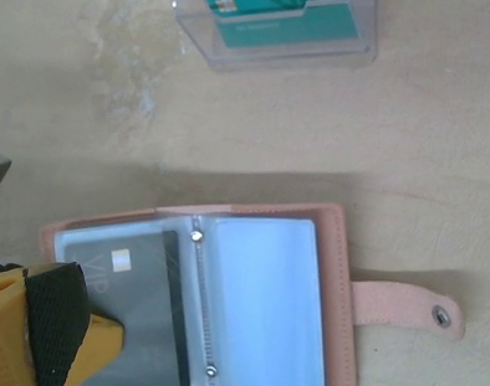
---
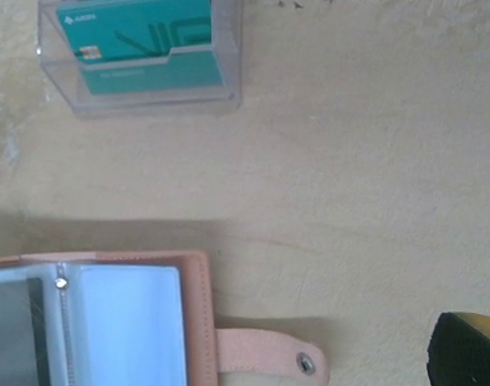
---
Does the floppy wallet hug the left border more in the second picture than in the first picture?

yes

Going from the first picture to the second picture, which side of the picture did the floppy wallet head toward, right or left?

left

